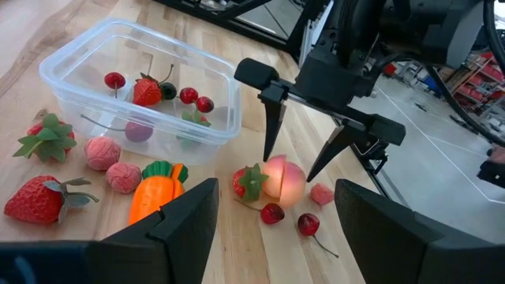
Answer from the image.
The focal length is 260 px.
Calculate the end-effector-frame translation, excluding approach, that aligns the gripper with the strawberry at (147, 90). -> 14.2 cm left, 1.1 cm up
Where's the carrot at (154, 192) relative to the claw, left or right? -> left
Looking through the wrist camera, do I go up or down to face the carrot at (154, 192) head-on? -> down
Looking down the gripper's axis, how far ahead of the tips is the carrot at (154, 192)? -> approx. 7.3 cm
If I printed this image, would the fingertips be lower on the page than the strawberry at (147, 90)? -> yes
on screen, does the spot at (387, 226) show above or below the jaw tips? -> below
